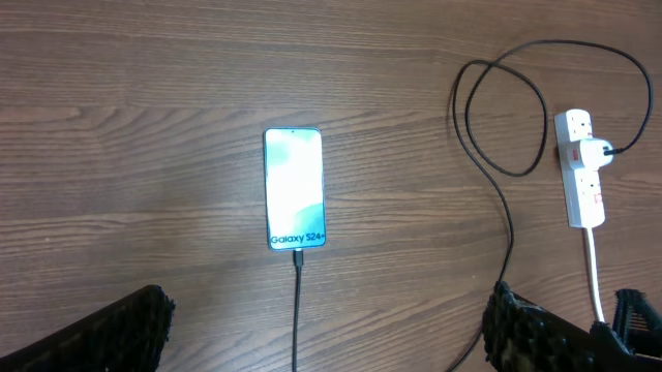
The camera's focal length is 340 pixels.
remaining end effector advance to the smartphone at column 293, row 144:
14 in
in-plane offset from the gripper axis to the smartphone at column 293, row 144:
left 2 in, down 3 in
